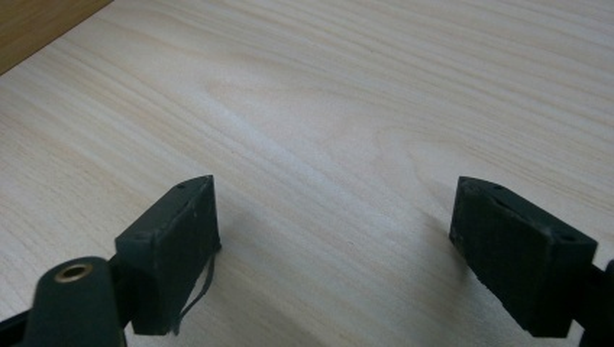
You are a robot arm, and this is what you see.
**what is distance of the box @ 35,22 to the camera**
Approx. 14.3 cm.

**Measure point 537,294 to the box @ 35,22, straight line.**
Approx. 21.0 cm.

**Can you tell how far point 55,211 is from the camera?**
Approx. 10.9 cm.

**Looking at this photo, would you say point 375,294 is nearer to the camera than point 148,333? Write 1 for yes and 0 for no.**
0

